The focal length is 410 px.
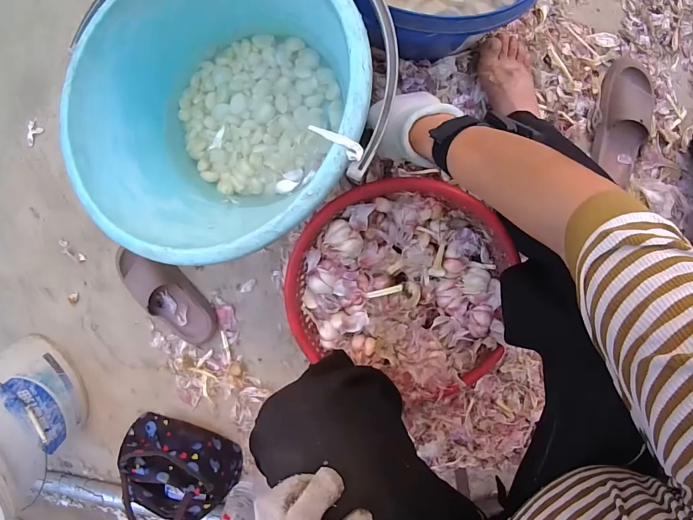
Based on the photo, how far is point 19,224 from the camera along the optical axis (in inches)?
27.00

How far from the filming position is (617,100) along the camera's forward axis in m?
0.507

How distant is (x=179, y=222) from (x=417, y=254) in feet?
1.082

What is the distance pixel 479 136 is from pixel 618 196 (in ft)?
0.441

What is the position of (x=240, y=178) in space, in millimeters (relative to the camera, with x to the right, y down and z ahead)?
(-156, -121, 581)

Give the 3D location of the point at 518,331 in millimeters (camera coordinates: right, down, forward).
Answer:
(181, 73, 398)

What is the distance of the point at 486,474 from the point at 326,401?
23.20 inches

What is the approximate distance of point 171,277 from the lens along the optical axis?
0.654 metres

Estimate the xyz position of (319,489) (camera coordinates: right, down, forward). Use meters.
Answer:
(-0.021, 0.164, 0.260)

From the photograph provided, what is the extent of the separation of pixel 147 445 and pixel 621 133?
3.289 ft

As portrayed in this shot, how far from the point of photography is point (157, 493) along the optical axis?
65.8 cm

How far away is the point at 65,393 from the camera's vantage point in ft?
2.232

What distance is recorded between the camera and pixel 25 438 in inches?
20.87

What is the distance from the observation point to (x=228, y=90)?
54.2 centimetres

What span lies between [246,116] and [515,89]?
1.253 feet

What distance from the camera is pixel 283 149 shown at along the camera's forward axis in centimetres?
56.8

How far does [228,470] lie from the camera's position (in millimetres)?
674

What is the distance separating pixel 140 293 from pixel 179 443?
0.939 feet
